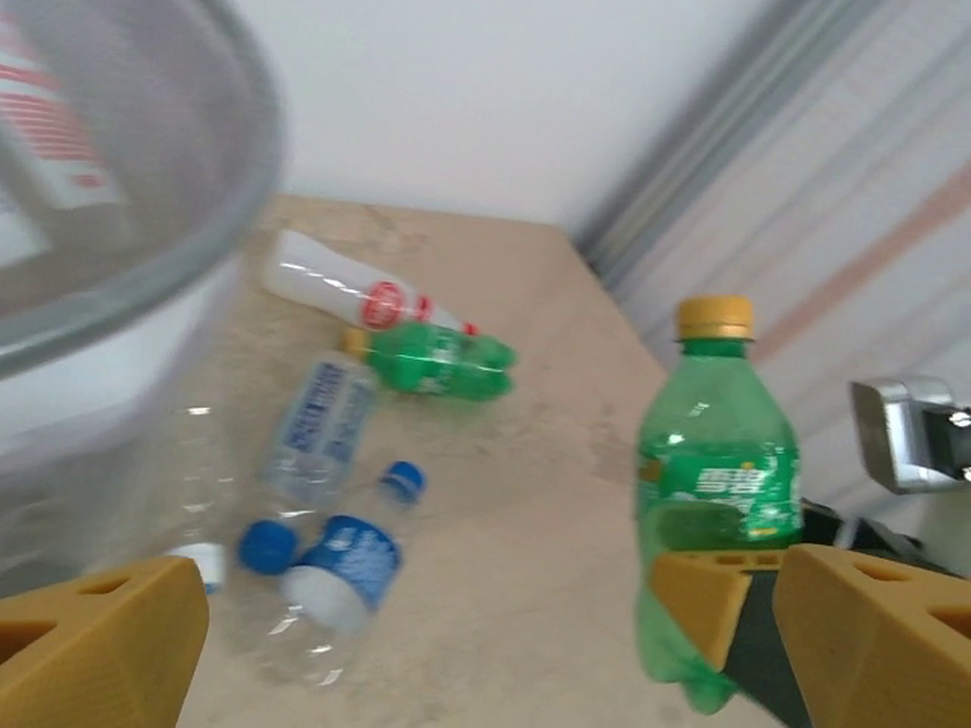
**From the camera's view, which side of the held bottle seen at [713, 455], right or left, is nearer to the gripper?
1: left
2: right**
1: left

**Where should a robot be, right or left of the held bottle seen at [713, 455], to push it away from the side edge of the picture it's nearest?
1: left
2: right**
2: right

